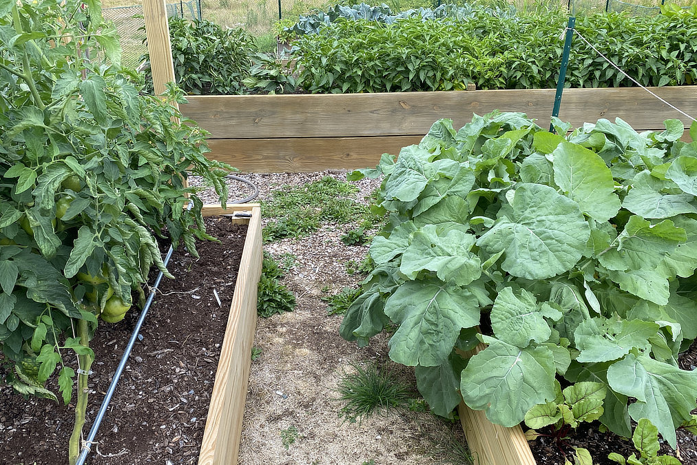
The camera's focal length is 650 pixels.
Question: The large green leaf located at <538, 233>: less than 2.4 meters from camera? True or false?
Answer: true

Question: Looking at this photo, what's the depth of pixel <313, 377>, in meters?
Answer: 2.04

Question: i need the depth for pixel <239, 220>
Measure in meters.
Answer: 2.28

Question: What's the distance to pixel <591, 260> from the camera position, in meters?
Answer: 1.61

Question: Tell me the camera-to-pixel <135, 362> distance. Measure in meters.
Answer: 1.70

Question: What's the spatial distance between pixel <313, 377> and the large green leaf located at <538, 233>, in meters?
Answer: 0.86

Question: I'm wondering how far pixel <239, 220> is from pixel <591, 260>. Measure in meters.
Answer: 1.18

